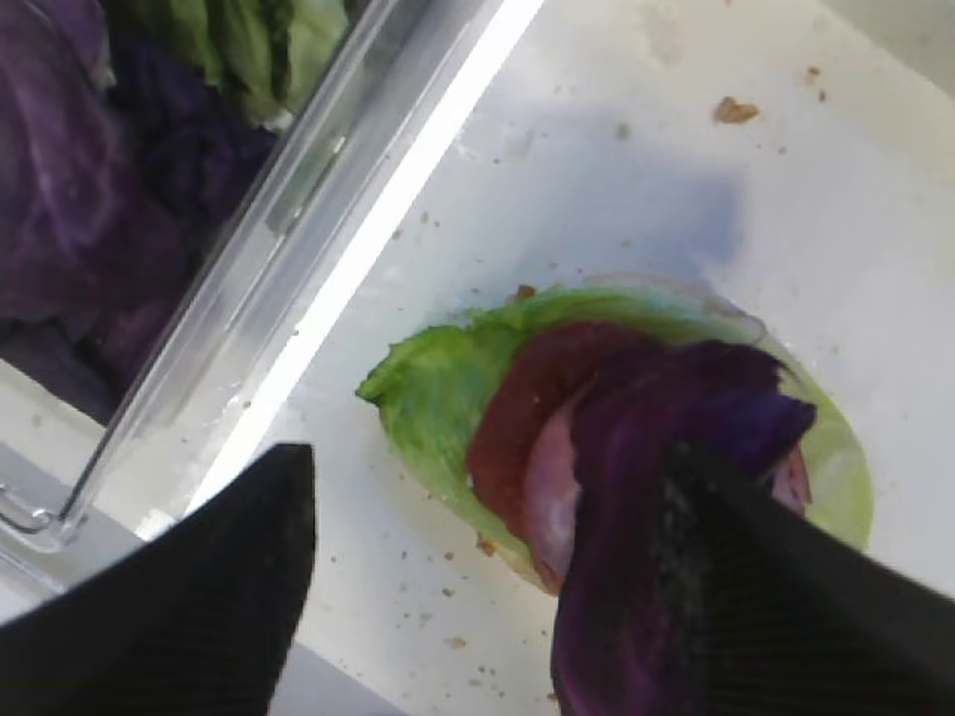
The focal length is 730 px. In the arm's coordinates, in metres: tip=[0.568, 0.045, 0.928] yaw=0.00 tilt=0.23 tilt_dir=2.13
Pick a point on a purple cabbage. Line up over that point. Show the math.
Purple cabbage: pixel (621, 660)
Where the gripper would land: (510, 397)
Gap right in the picture ≈ 0.025 m
Gap up in the picture ≈ -0.041 m
Picture right, in the arm's axes = (cos(yaw), sin(yaw)) = (cos(0.00), sin(0.00)) = (1.000, 0.000)
Picture up, in the arm's axes = (-sin(yaw), cos(yaw)) = (0.000, 1.000)
Move = gap right × picture right + gap up × picture up = 0.025 × (1.000, 0.000) + (-0.041) × (0.000, 1.000) = (0.025, -0.041) m
Goal = tip + move = (0.568, 0.045) + (0.025, -0.041) = (0.593, 0.004) m
Distance to move = √(0.025² + (-0.041)²) = 0.048 m
Lined up already (within 0.02 m)? 0.048 ≥ 0.02, so no
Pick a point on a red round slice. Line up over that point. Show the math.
Red round slice: pixel (561, 357)
Where the gripper would land: (510, 397)
Gap right in the picture ≈ 0.012 m
Gap up in the picture ≈ 0.010 m
Picture right, in the arm's axes = (cos(yaw), sin(yaw)) = (cos(0.00), sin(0.00)) = (1.000, 0.000)
Picture up, in the arm's axes = (-sin(yaw), cos(yaw)) = (0.000, 1.000)
Move = gap right × picture right + gap up × picture up = 0.012 × (1.000, 0.000) + 0.010 × (0.000, 1.000) = (0.012, 0.010) m
Goal = tip + move = (0.568, 0.045) + (0.012, 0.010) = (0.580, 0.055) m
Distance to move = √(0.012² + 0.010²) = 0.016 m
Lined up already (within 0.02 m)? 0.016 < 0.02, so yes
